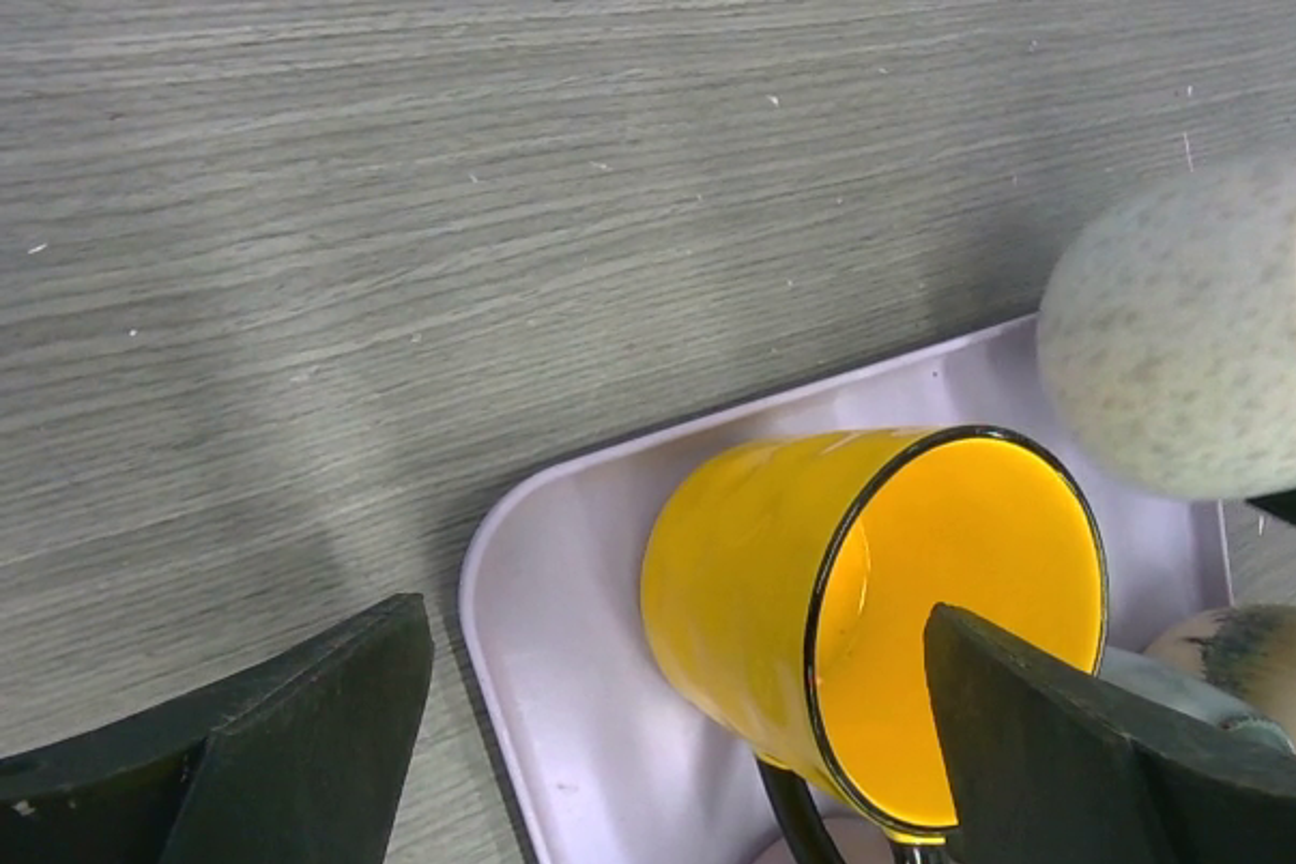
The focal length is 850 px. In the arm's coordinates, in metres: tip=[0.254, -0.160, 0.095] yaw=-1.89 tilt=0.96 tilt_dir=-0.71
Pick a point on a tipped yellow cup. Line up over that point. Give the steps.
Tipped yellow cup: pixel (753, 581)
Where the gripper would land: (533, 577)
Gap right in the image ≈ 0.025 m
Gap up in the image ≈ 0.003 m
Image right, in the arm's axes = (cos(yaw), sin(yaw)) = (cos(-1.89), sin(-1.89)) = (-0.314, -0.949)
Image up, in the arm's axes = (-sin(yaw), cos(yaw)) = (0.949, -0.314)
Move = gap right × image right + gap up × image up = 0.025 × (-0.314, -0.949) + 0.003 × (0.949, -0.314) = (-0.005, -0.025) m
Goal = tip + move = (0.254, -0.160) + (-0.005, -0.025) = (0.249, -0.185) m
Distance to move = √((-0.005)² + (-0.025)²) = 0.025 m
Already lined up (within 0.02 m)? 0.025 ≥ 0.02, so no
